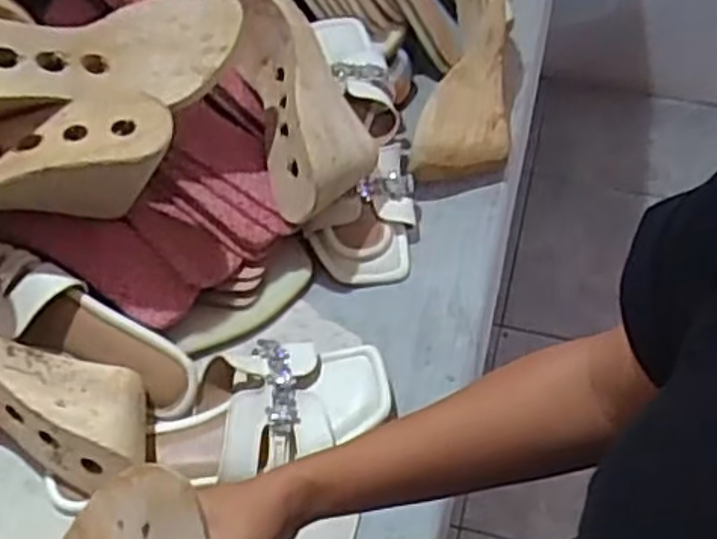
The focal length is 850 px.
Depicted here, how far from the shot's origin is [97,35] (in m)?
0.616

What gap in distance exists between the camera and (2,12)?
0.581 metres

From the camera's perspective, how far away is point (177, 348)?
0.626 m

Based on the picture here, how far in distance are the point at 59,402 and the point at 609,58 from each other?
1.447 metres

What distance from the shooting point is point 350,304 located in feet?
2.274

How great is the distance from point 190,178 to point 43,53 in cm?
13.7

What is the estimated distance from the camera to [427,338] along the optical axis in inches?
26.26

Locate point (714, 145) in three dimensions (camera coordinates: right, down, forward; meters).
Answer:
(0.768, -0.265, 1.849)

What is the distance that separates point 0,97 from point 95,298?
151 millimetres

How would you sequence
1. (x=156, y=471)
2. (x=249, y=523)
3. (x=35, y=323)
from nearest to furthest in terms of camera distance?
(x=156, y=471) → (x=249, y=523) → (x=35, y=323)

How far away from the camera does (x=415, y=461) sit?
46.9cm

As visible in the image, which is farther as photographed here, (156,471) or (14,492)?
(14,492)

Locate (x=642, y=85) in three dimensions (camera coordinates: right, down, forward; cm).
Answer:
(60.2, -38.9, 183.3)

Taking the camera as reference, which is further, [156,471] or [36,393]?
[36,393]

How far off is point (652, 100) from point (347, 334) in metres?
1.396

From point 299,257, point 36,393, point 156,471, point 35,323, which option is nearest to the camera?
point 156,471

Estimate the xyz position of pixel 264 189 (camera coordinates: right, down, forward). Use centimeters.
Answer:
(-7.3, -6.2, 67.9)

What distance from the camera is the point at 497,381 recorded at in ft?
1.564

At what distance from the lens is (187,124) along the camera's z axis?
674 mm

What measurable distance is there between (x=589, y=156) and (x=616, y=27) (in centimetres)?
24.7

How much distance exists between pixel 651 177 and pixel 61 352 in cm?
141.6

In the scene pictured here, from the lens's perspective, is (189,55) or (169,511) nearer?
(169,511)

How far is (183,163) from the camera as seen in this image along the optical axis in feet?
2.193
